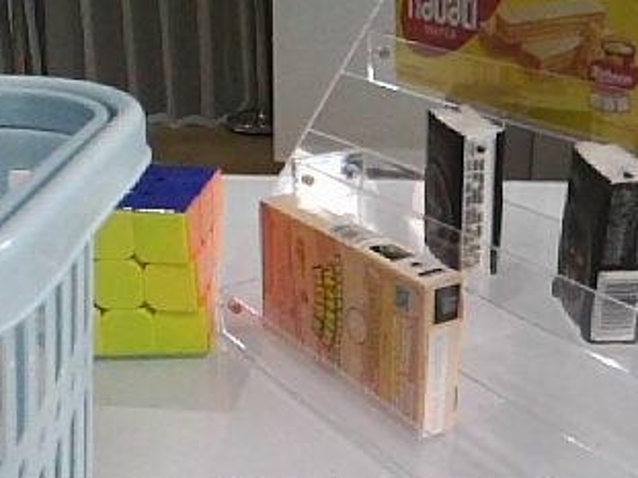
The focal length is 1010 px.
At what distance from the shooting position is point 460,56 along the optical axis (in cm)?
54.5

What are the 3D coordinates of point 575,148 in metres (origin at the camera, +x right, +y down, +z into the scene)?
(0.111, -0.039, 0.439)

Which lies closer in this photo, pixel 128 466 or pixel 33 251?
pixel 33 251

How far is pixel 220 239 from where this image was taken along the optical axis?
2.083 ft

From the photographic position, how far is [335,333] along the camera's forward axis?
53.8 centimetres

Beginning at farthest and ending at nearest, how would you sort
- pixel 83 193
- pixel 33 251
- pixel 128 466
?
pixel 128 466
pixel 83 193
pixel 33 251

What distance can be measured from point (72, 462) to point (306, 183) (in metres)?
0.27

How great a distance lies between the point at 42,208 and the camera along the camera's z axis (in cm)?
25.2

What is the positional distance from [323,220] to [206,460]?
0.14 metres

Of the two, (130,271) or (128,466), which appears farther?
(130,271)

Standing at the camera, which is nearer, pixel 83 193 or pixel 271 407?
pixel 83 193

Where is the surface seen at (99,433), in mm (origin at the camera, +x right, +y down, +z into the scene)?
(-110, 98, 504)

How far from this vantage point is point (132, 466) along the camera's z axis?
477 millimetres

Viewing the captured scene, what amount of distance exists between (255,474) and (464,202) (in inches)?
6.44

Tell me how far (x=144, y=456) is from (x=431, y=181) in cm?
19.7

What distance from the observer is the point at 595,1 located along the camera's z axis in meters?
0.46

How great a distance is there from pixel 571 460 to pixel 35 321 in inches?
11.30

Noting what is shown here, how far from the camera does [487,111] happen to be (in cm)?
53.7

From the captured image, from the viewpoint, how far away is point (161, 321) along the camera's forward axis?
0.57 m

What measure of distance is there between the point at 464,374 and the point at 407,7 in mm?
209

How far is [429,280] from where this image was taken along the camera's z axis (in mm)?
467

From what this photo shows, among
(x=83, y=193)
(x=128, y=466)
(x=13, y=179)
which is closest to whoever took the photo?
(x=83, y=193)

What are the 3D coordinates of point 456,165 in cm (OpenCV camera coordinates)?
(6.6, -3.5, 48.6)
